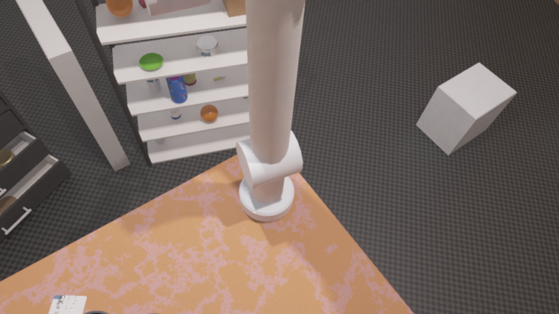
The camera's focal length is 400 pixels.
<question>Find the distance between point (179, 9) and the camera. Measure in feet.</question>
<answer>Approximately 2 ft.</answer>
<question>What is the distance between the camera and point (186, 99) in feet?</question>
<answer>Approximately 5 ft.</answer>
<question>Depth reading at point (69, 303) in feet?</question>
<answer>Approximately 2 ft.</answer>
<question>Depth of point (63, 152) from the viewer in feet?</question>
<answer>Approximately 6 ft.</answer>
